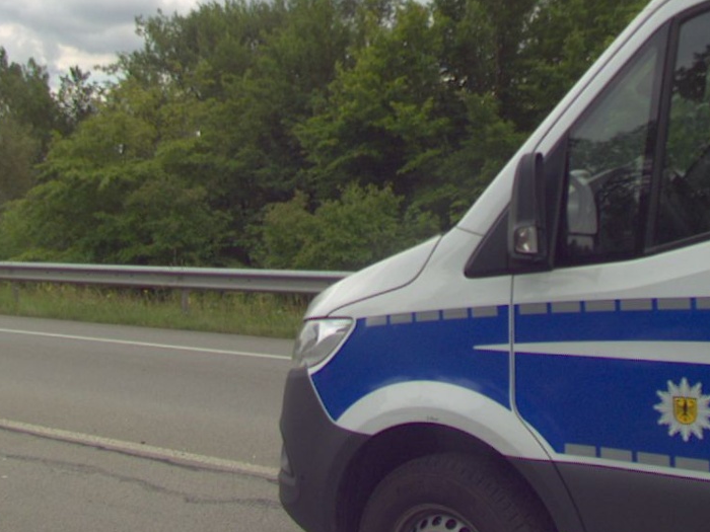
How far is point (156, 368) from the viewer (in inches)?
396

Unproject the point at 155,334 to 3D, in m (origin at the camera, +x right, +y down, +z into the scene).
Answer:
(-2.63, 0.86, 13.15)

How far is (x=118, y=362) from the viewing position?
35.0ft

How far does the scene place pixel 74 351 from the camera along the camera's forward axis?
11.6 meters

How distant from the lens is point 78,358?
10.9 meters

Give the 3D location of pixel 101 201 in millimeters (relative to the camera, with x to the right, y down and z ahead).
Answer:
(-5534, -1369, 21577)

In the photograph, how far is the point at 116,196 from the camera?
22.4 metres

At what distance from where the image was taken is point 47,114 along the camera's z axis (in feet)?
242

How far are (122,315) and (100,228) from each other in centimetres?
497

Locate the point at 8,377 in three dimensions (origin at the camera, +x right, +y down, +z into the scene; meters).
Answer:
(-3.36, 1.04, 9.62)

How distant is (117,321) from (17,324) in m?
1.53

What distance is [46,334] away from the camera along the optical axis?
13.3 meters

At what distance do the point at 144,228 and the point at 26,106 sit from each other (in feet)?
191

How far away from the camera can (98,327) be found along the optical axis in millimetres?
14000

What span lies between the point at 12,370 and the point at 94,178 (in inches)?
435

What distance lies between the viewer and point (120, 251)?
70.1 feet
